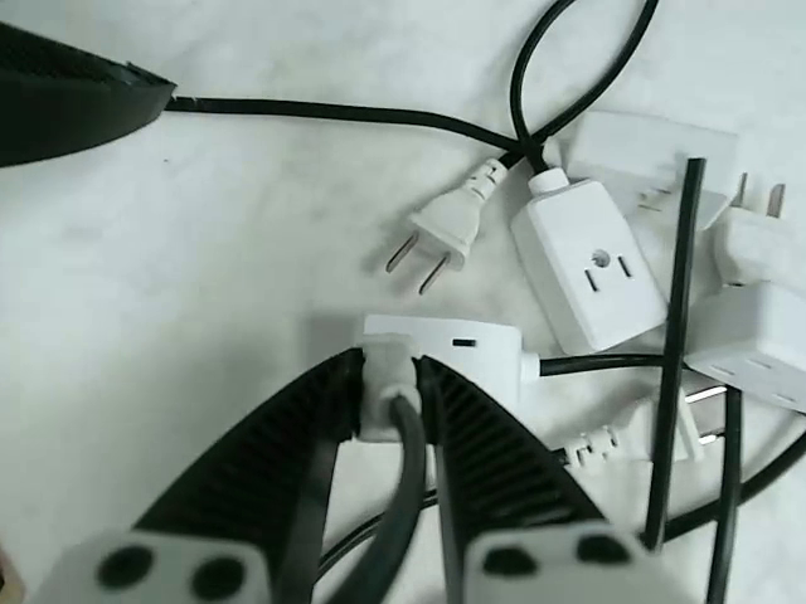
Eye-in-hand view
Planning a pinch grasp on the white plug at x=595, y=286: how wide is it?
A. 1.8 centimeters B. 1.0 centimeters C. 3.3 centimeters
C. 3.3 centimeters
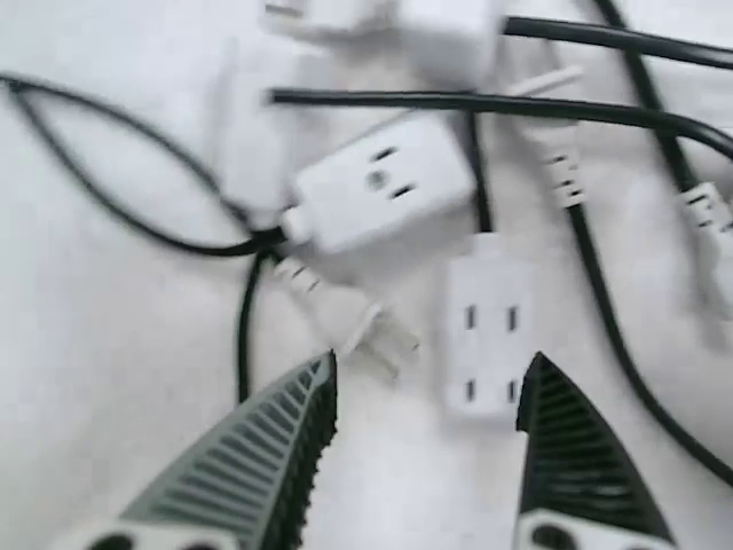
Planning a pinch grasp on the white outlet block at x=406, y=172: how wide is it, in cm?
2.8 centimeters.
